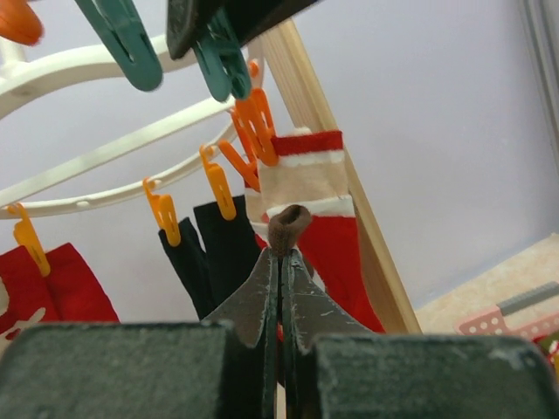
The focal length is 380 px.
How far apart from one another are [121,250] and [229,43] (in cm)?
47.7

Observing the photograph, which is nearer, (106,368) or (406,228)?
(106,368)

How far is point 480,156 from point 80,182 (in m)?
0.69

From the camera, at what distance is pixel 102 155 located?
331mm

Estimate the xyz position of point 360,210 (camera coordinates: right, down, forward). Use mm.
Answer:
(76, 1, 354)

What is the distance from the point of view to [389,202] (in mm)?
667

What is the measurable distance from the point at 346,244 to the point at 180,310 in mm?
411

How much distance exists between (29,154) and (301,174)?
0.46 metres

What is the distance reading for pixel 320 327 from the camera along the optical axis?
74 mm

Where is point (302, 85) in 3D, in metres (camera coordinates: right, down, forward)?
(0.021, -0.112, 0.340)

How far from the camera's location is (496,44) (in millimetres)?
672

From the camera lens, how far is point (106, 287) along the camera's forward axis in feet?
1.91

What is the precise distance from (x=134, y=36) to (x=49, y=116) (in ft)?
1.63

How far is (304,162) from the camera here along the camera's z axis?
28.7 cm

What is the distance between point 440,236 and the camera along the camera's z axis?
694mm

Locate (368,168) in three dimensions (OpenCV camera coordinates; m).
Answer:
(0.153, -0.072, 0.652)

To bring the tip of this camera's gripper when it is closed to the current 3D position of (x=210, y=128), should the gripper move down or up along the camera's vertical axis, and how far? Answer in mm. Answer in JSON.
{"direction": "up", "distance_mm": 146}

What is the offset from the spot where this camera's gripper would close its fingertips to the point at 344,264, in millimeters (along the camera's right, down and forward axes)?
(48, 23, 137)

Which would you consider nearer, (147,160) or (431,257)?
(147,160)

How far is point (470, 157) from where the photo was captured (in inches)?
27.10

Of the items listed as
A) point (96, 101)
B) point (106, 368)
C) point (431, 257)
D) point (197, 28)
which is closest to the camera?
point (106, 368)

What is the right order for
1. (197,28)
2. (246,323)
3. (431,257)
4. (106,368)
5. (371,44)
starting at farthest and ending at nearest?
(431,257) → (371,44) → (197,28) → (246,323) → (106,368)

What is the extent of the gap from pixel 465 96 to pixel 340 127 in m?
0.24

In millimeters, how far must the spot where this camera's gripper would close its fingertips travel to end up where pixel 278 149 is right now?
153

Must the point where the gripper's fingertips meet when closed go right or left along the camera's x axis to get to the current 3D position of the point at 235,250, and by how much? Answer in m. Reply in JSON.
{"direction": "left", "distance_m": 0.044}

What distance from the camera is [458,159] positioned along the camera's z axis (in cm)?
68.4
